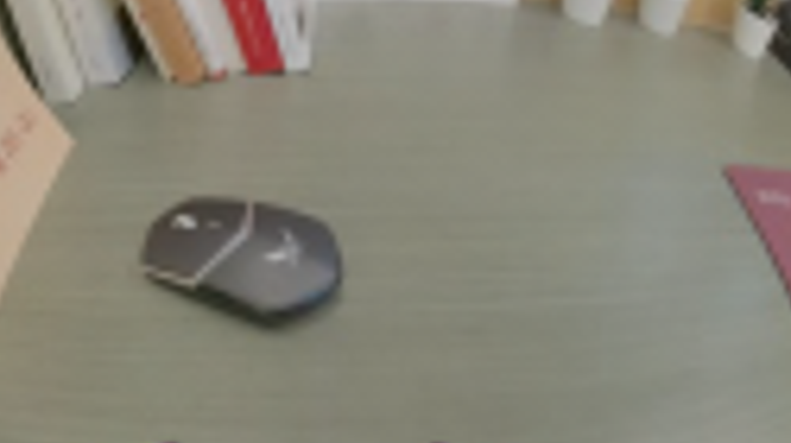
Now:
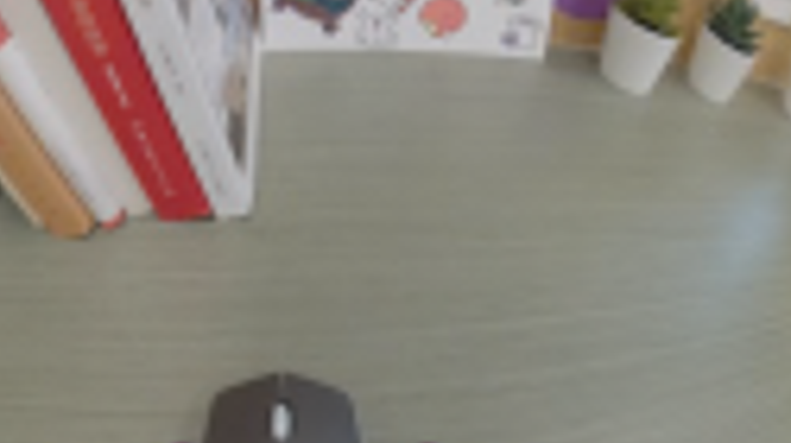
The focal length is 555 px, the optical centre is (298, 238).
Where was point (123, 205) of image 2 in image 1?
[226, 63]
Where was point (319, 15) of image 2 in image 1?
out of view
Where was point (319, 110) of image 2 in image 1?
[353, 27]
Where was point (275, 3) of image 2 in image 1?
out of view
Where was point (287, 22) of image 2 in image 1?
out of view
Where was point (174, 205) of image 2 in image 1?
[259, 62]
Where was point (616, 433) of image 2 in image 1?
[550, 184]
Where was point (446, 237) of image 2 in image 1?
[433, 85]
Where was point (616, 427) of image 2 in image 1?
[550, 180]
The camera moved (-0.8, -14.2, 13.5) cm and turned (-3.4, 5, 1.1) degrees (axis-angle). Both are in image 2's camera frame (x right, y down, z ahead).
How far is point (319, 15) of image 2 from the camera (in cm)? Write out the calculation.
Same point in image 1: out of view, so can't triangulate
Estimated depth ≈ 35.5 cm
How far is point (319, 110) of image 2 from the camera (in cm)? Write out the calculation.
Same point in image 1: (353, 27)
Lens distortion: too large to triangulate
Estimated depth ≈ 33.2 cm
